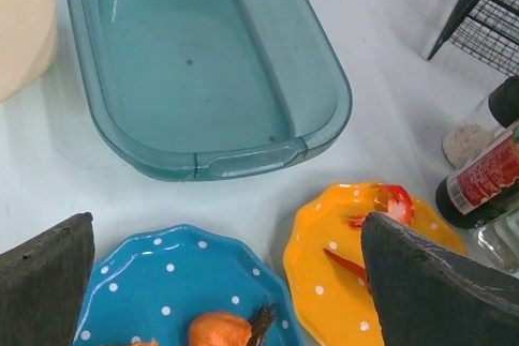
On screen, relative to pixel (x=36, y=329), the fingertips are higher.
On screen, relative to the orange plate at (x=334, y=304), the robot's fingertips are higher.
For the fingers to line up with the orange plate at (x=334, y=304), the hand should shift 0.095 m to the right.
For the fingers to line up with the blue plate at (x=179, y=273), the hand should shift 0.044 m to the left.
